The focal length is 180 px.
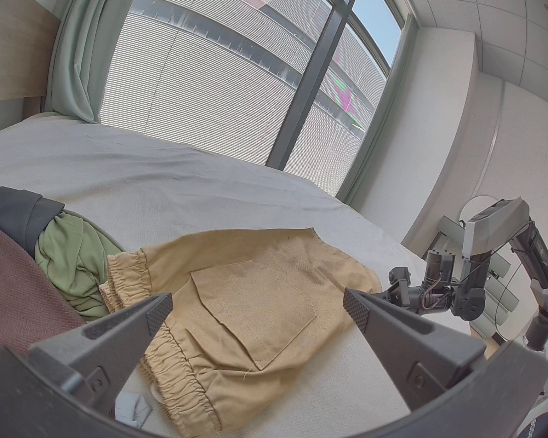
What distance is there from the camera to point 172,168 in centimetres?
50.8

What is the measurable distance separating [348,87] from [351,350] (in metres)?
1.96

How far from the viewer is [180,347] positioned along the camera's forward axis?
0.11m

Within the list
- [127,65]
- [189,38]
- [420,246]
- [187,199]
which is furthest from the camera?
[420,246]

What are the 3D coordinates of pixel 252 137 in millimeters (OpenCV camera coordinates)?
(-159, -622, 1310)

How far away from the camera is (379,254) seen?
63.9 cm

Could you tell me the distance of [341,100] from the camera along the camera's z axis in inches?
57.77

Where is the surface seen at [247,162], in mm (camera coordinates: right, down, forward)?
(-169, -374, 1169)

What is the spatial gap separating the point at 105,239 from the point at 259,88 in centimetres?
134.7

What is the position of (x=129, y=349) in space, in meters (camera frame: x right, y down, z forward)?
(-0.052, 0.051, 0.048)

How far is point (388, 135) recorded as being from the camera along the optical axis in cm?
174.9

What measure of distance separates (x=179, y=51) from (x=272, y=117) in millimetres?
814

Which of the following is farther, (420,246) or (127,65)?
(420,246)

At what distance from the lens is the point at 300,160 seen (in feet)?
5.18

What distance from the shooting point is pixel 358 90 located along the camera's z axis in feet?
4.98

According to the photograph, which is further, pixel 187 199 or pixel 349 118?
pixel 349 118

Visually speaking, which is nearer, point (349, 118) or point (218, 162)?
point (218, 162)

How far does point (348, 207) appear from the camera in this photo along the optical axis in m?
1.25

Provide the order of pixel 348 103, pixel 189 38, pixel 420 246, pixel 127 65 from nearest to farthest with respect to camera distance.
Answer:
pixel 127 65 < pixel 189 38 < pixel 348 103 < pixel 420 246

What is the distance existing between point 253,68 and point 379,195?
174.7cm

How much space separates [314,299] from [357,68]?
2077 mm

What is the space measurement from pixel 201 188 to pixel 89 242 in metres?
0.36

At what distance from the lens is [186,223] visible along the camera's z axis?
31.7 centimetres
